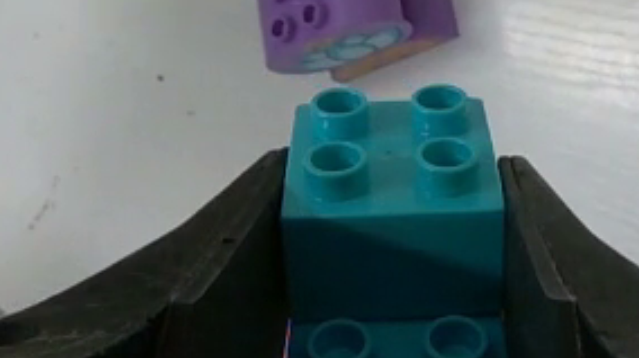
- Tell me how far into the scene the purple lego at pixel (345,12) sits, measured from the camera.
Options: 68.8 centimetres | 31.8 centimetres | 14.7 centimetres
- 31.8 centimetres
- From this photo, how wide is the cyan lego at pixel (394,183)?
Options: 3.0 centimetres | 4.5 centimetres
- 3.0 centimetres
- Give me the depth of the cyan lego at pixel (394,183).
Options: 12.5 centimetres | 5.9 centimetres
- 12.5 centimetres
